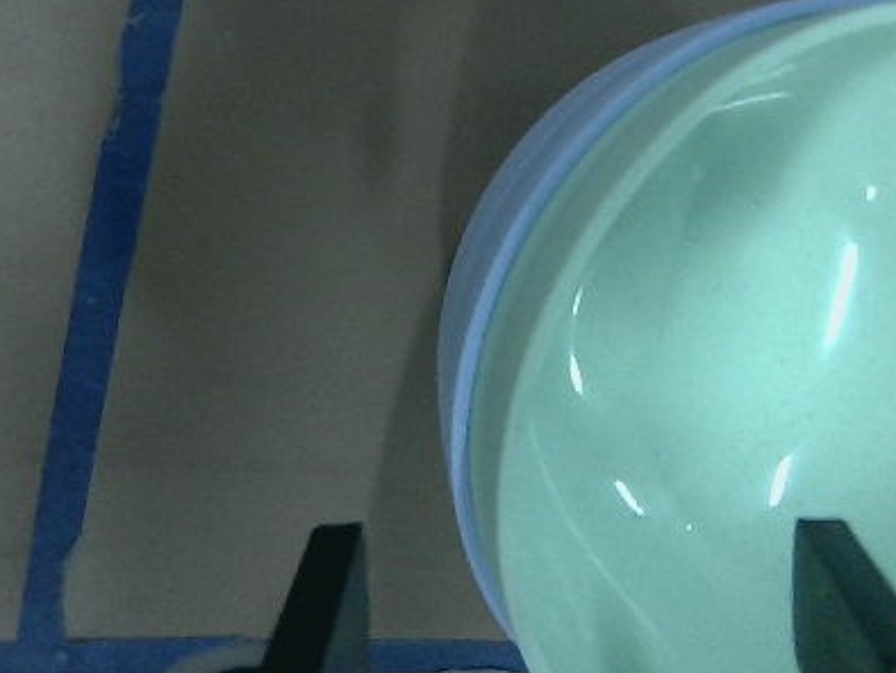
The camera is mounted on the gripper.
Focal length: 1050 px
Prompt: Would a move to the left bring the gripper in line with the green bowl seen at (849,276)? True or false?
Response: False

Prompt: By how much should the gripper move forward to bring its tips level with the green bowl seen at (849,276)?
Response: 107mm

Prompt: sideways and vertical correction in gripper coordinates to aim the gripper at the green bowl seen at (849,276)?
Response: Right by 75mm, up by 25mm

